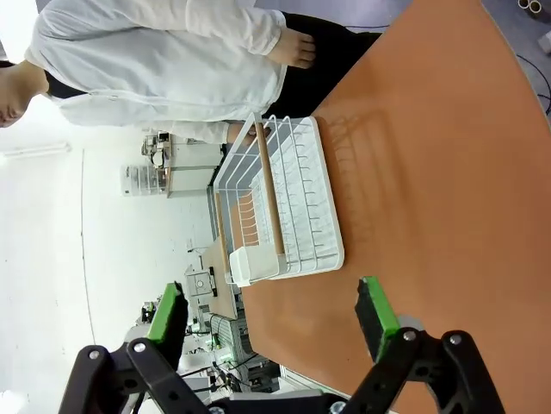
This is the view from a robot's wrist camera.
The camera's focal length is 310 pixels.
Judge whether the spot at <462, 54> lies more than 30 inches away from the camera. No
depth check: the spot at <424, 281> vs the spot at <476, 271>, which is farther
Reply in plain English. That would be the spot at <424, 281>.
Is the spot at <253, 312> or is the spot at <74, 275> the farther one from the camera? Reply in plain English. The spot at <74, 275> sits farther back.
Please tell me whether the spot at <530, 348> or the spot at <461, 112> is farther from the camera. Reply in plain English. That would be the spot at <461, 112>.
